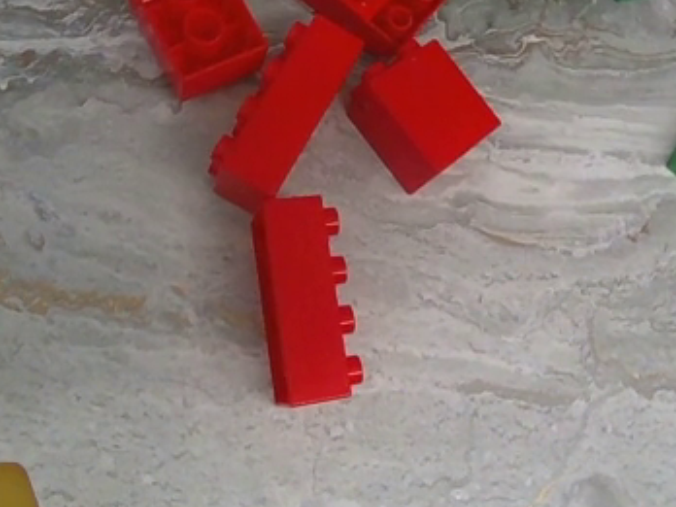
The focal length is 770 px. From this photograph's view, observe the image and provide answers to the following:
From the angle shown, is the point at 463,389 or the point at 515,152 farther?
the point at 515,152

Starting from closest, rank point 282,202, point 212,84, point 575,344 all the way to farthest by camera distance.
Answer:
point 282,202 < point 212,84 < point 575,344

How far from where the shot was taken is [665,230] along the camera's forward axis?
30.3 cm

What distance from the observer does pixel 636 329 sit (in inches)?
11.50

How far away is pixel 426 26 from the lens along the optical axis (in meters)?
0.296

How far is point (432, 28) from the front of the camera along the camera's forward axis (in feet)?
0.972

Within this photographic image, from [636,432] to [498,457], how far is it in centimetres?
5.8

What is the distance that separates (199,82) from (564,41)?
154 mm

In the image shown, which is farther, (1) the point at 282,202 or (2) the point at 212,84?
(2) the point at 212,84

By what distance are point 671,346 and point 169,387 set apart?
0.625ft

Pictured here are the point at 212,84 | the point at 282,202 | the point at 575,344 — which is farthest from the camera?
the point at 575,344

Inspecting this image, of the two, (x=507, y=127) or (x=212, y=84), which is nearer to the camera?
(x=212, y=84)

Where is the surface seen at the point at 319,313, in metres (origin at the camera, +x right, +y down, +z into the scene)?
(-0.005, 0.018, 0.236)

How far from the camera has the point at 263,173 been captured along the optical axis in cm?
24.1

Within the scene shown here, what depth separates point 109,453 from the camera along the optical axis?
246 mm

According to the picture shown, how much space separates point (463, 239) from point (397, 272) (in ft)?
0.096

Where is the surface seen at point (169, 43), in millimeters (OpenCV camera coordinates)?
(-55, -69, 253)

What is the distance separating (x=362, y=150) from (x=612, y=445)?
145 millimetres

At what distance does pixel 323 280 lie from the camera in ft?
0.780

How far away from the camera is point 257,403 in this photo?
0.258 m

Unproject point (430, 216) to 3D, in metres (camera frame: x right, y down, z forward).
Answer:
(0.035, -0.014, 0.282)

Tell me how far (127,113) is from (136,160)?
0.017m

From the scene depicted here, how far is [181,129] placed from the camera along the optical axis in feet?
0.880
